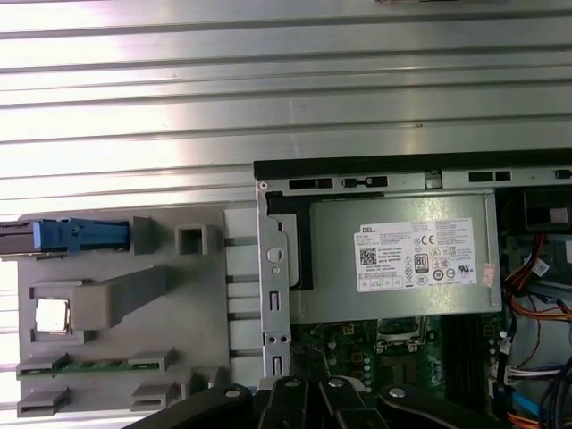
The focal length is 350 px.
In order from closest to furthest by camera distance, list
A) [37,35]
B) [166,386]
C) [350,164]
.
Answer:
[350,164]
[166,386]
[37,35]

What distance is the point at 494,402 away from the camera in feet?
1.160

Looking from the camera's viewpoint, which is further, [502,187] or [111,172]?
[111,172]

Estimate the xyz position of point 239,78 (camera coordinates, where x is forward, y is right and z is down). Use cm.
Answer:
(38.6, -5.1, -15.4)

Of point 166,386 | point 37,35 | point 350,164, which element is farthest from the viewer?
point 37,35

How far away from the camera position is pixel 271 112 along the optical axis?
38.6 centimetres

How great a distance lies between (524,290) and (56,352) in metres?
0.470

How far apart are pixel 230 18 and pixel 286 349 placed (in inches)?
13.93

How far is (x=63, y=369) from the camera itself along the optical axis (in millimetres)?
345

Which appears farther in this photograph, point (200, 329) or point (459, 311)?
point (200, 329)

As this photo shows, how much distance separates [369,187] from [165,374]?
296mm

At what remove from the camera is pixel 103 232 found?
29.0 centimetres

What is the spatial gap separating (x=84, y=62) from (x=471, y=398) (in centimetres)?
54.4

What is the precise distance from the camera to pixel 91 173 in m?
0.380

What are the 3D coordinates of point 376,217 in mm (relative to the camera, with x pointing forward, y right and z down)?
(224, 57, -1)

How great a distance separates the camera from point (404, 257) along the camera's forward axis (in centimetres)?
22.4

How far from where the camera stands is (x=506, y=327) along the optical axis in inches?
14.34

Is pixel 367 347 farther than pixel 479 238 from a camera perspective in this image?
Yes

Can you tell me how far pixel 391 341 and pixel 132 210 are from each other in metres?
0.301

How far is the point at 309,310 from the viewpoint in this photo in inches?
8.72

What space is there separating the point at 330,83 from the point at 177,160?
18.7 cm

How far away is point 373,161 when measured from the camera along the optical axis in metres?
0.214

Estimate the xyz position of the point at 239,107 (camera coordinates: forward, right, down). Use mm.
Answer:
(385, -51, -121)
